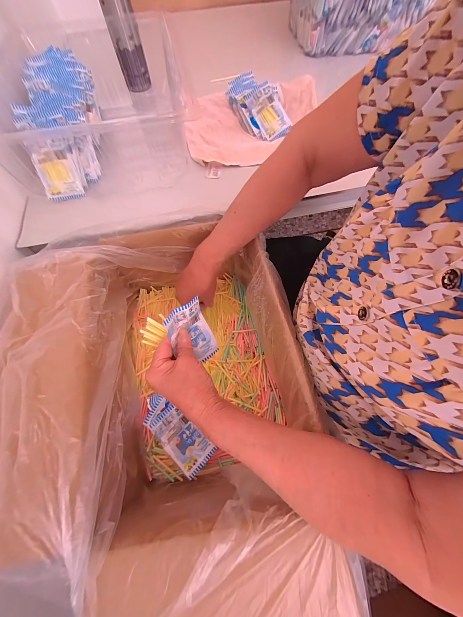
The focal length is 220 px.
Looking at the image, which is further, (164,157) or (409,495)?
(164,157)

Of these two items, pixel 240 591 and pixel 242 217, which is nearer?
pixel 240 591

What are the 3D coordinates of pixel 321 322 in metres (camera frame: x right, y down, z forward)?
(0.106, 0.016, 0.264)

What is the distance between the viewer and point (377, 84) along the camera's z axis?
0.196 m

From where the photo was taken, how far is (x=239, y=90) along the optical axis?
0.496 m

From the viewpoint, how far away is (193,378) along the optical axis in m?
0.263

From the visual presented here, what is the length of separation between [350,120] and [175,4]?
4.981 ft

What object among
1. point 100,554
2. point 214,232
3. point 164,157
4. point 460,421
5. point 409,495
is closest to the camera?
point 460,421

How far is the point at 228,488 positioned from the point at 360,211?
37.8 cm

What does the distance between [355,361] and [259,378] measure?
0.790ft

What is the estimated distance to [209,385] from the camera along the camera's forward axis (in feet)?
0.887

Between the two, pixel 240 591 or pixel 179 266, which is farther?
pixel 179 266

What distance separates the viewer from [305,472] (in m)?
0.202

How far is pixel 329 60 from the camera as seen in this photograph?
2.340 feet

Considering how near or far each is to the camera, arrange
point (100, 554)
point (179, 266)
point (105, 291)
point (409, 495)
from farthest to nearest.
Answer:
point (179, 266), point (105, 291), point (100, 554), point (409, 495)

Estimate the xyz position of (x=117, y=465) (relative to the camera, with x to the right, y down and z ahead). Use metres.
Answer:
(-0.134, 0.184, 0.262)

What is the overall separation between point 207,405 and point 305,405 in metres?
0.119

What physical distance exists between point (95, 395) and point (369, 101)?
40.6 cm

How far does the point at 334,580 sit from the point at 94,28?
102.3 centimetres

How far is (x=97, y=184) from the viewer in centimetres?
46.1

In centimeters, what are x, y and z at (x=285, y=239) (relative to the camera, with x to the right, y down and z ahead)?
(12.6, -15.9, 51.8)

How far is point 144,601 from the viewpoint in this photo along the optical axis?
0.628 ft

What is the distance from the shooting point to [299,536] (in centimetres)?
21.2
